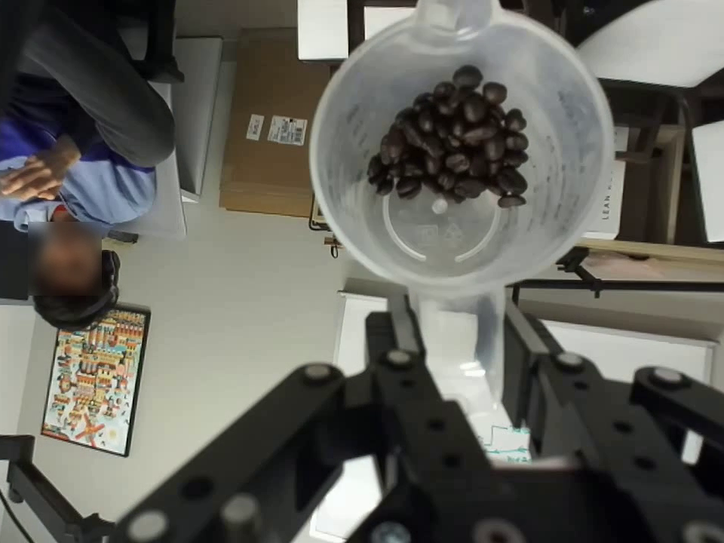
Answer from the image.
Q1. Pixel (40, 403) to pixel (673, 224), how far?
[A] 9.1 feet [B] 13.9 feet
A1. [A] 9.1 feet

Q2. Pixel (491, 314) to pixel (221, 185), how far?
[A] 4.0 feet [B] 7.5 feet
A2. [B] 7.5 feet

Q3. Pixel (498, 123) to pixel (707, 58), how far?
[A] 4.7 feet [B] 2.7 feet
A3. [A] 4.7 feet

